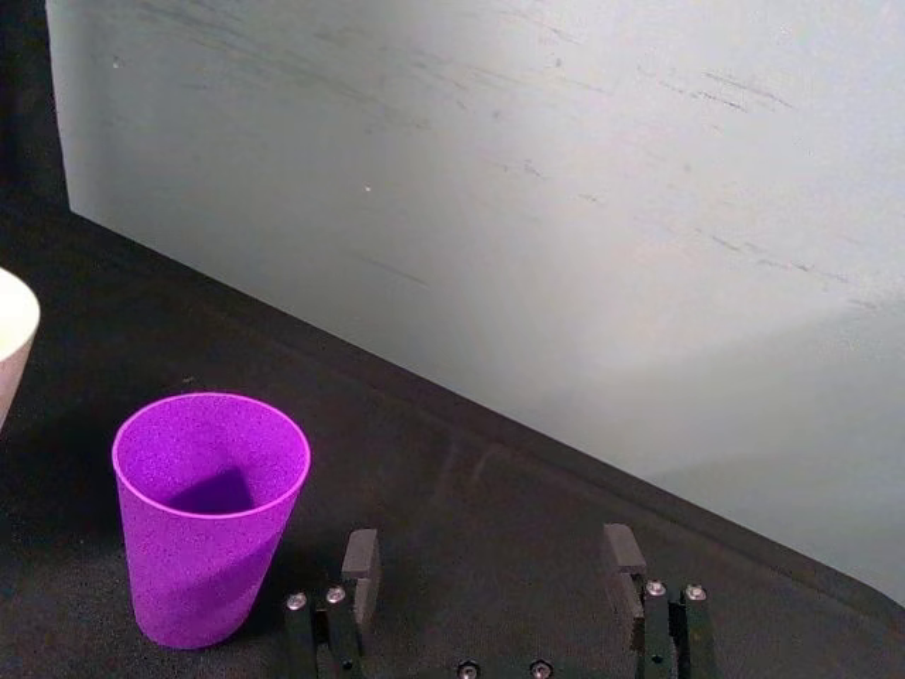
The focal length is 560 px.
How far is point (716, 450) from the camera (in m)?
0.703
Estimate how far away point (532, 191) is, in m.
0.657
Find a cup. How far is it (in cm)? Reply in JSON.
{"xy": [212, 466], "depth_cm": 22.9}
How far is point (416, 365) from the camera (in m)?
0.800
